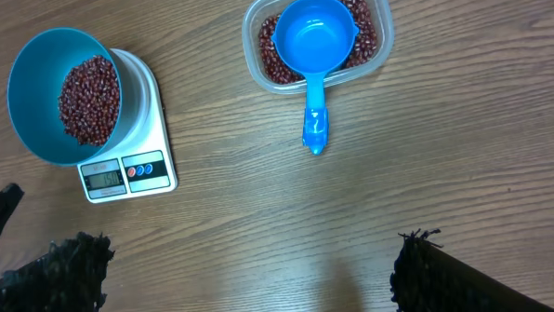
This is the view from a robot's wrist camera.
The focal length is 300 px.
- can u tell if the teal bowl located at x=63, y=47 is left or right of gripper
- left
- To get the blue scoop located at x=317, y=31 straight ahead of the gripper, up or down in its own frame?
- up
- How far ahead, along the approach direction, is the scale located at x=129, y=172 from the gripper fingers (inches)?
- 12.4 in
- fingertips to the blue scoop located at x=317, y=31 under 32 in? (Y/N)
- Y
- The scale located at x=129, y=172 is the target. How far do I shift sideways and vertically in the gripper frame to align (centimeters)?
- left: 18.6 cm and down: 15.4 cm
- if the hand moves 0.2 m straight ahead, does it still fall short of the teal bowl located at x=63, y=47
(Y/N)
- Y
